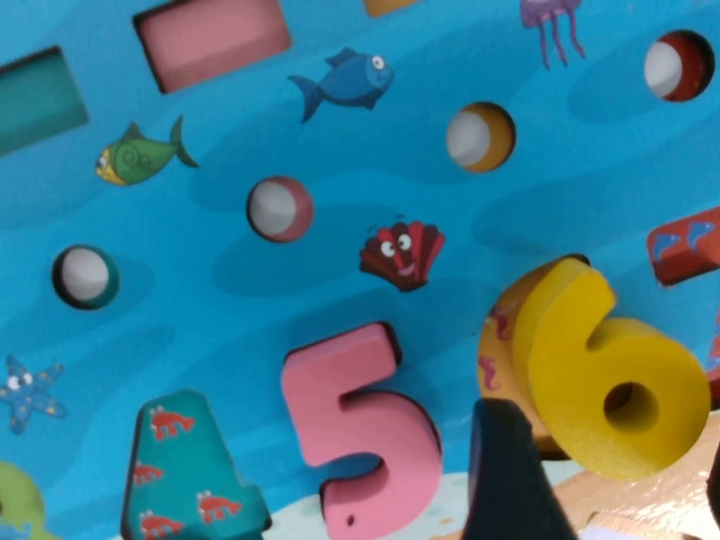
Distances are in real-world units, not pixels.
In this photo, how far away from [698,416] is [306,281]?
0.240ft

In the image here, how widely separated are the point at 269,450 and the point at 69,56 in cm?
8.0

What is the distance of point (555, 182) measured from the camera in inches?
4.88

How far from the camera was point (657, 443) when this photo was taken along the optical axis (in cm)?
12.1

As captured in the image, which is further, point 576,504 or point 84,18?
point 576,504

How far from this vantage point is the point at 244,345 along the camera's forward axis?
0.129 meters

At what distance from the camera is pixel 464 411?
132 mm

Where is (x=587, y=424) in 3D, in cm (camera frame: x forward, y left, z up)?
(12.0, -3.9, -2.6)

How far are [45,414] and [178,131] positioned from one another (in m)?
0.060

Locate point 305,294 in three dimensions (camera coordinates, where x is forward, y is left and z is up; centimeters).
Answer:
(12.7, 1.1, -0.3)

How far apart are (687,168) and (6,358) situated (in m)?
0.130

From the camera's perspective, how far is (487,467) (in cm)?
8.9

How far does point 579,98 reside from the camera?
121mm

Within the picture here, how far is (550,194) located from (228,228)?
5.9cm

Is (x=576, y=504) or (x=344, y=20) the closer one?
(x=344, y=20)

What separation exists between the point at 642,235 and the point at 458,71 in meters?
0.045

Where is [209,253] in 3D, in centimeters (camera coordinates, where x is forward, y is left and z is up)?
(12.5, 2.8, 0.4)

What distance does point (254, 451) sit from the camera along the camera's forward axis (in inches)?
5.25

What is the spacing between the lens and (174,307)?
0.417ft

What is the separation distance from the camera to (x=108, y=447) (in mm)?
133

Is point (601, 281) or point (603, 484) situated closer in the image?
point (601, 281)
